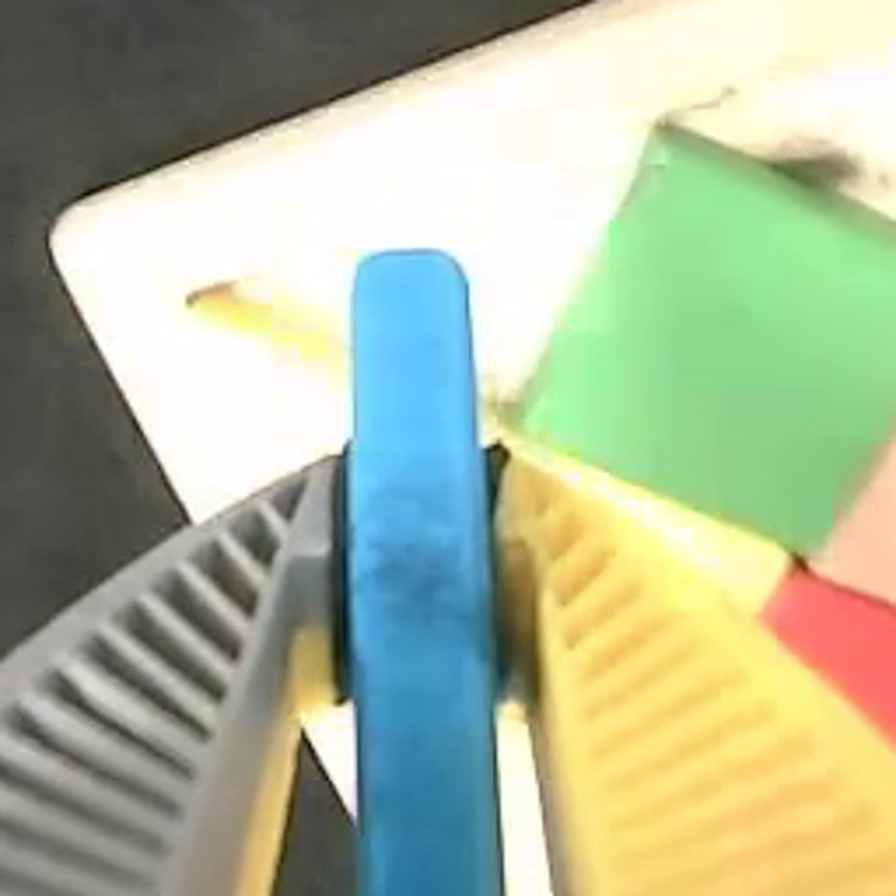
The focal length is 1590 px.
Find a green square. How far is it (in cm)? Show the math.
Pixel: (757, 327)
Edges: (674, 498), (823, 193)
Size in the image = √((823 - 674)² + (498 - 193)²) = 339 px
Actual size ≈ 3.7 cm
Distance from the camera = focal length × actual size / size in the image = 1590 × 3.7 / 339 = 17.4 cm
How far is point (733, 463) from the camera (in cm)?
16.9
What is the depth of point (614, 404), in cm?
16.7
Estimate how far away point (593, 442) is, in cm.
16.9
